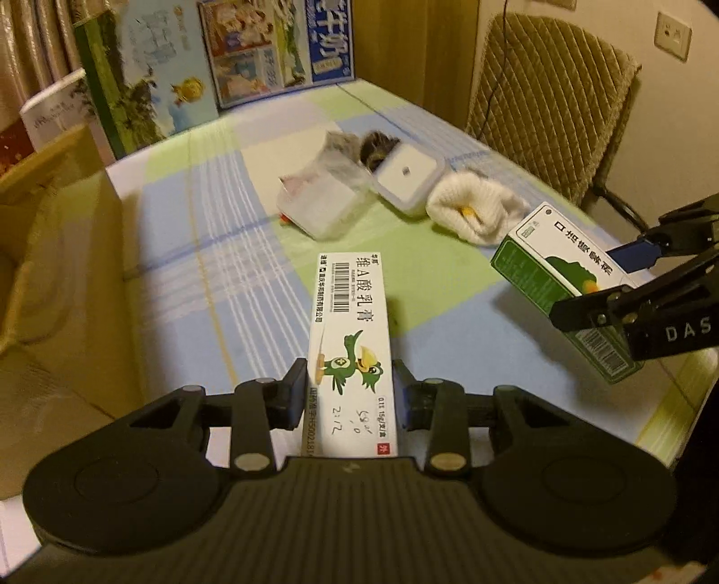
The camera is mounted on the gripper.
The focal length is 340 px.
camera distance the point at column 228, row 258 minus the narrow white cardboard ointment box at column 353, row 355 ... 14.3 cm
true distance the point at column 97, row 241 to the narrow white cardboard ointment box at column 353, row 355 ... 24.4 cm
camera range to the point at column 165, row 34 ... 35.4 cm
closer: the point at column 248, row 275 or the point at column 624, row 151 ... the point at column 248, row 275
